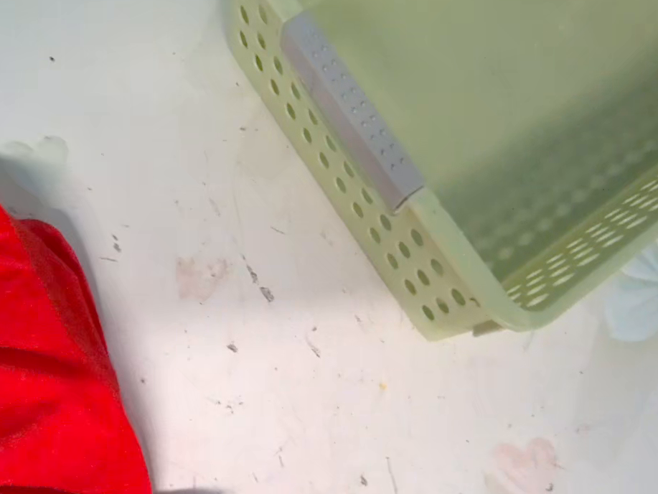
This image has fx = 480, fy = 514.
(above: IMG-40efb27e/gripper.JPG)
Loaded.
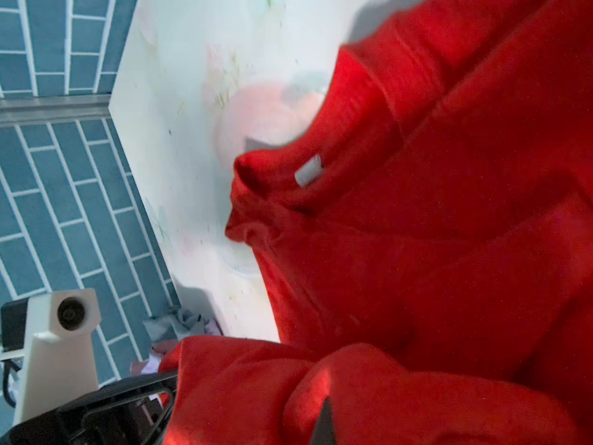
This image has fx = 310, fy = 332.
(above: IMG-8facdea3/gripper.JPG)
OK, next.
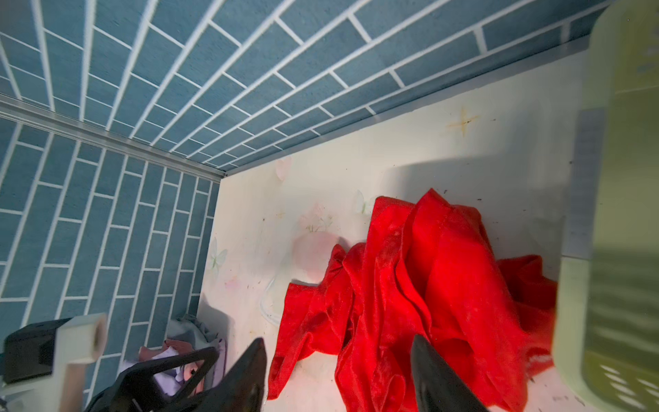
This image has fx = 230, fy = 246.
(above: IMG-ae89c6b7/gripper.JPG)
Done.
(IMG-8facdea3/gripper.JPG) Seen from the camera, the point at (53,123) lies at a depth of 606 mm.
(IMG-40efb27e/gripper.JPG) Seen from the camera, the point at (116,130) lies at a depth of 261 mm.
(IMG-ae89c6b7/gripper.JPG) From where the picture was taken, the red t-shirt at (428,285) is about 180 mm away.
